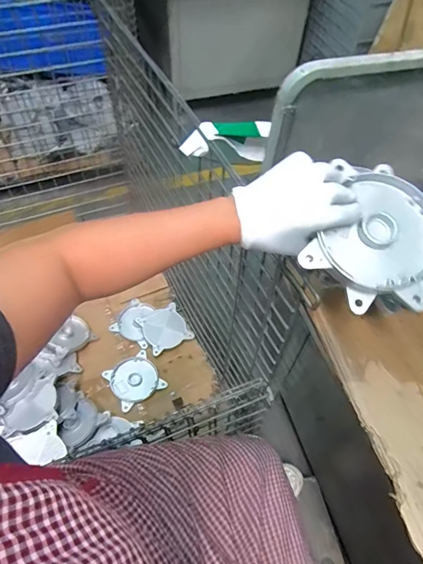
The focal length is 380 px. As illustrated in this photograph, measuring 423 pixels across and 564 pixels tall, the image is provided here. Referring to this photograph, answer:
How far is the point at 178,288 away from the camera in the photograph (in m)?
1.25

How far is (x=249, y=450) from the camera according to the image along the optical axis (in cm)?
61.1

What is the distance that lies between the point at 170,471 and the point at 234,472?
4.20 inches

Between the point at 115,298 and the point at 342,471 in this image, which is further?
the point at 115,298

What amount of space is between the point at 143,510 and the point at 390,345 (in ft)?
1.26

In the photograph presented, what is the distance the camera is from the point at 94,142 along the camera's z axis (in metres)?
1.49

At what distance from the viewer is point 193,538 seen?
0.48 m

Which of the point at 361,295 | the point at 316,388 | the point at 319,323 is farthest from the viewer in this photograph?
the point at 316,388

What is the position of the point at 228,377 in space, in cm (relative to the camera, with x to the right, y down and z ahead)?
(4.8, 27.4, 110.4)

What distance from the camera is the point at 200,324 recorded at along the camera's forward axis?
1.19m

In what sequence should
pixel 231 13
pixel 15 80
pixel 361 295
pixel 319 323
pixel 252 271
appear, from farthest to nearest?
pixel 231 13 > pixel 15 80 > pixel 252 271 > pixel 319 323 > pixel 361 295

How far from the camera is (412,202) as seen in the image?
45.2 cm

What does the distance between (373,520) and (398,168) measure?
2.585ft

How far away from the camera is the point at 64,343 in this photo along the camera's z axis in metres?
1.15

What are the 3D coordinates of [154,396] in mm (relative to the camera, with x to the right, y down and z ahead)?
(-166, 335, 1123)

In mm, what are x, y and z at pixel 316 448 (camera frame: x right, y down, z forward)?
(282, 449, 1030)

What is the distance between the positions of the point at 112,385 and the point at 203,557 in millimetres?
708

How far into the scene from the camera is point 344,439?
97.6cm

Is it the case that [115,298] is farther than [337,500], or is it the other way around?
[115,298]

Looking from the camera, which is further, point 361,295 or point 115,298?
point 115,298

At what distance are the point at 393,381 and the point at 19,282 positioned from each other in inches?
17.40

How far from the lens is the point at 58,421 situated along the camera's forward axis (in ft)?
3.26

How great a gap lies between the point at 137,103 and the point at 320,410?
3.072 ft
